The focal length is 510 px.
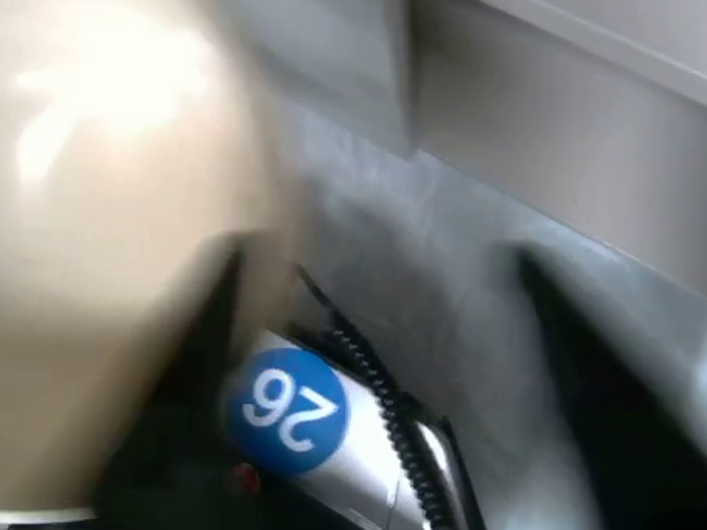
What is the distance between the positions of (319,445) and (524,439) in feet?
1.085

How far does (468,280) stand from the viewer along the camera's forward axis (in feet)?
2.080

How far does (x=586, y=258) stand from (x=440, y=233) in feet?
0.584

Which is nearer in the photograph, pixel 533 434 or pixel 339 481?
pixel 339 481

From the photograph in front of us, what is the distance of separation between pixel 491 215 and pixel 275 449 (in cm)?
38.5

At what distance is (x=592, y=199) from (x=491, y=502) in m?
0.394

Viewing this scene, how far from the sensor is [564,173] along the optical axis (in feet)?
1.538

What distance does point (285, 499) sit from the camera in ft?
1.356

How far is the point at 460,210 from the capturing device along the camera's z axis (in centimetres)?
63.6

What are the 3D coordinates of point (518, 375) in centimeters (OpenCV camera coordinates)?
(20.3, 13.6, 62.8)

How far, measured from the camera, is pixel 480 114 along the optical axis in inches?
19.93

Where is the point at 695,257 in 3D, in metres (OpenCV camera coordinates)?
(0.305, -0.007, 0.454)

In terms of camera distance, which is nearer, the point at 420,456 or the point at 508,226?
the point at 420,456

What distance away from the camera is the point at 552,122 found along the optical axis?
18.41 inches

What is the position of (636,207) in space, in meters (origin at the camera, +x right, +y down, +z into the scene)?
(0.255, -0.052, 0.458)

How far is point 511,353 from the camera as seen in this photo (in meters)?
0.630

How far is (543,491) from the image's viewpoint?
2.041 feet

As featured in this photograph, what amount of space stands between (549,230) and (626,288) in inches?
4.46

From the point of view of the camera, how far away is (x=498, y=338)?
2.065 feet

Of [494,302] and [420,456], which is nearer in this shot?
[420,456]

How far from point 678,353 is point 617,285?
0.345 ft
